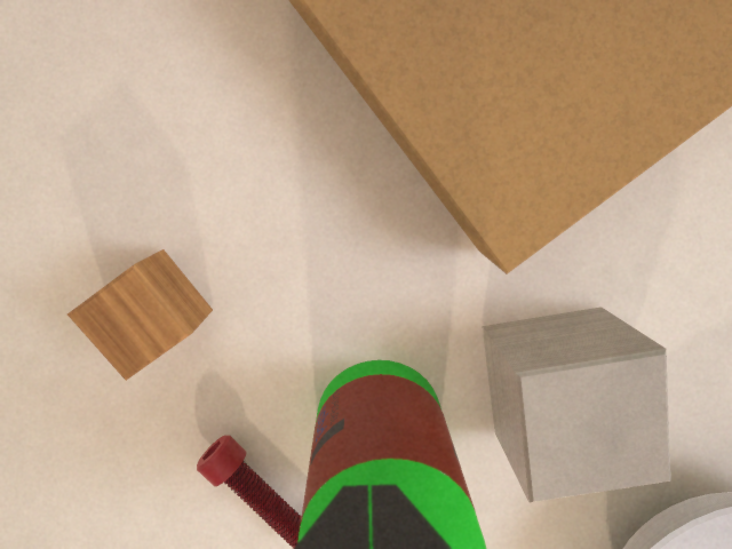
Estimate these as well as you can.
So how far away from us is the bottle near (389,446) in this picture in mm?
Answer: The camera is 159 millimetres from the bottle near (389,446).
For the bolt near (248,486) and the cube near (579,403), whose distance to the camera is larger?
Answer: That would be the bolt.
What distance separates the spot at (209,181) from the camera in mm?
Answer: 207 millimetres or so.
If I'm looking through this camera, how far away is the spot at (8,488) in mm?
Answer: The depth is 236 millimetres.
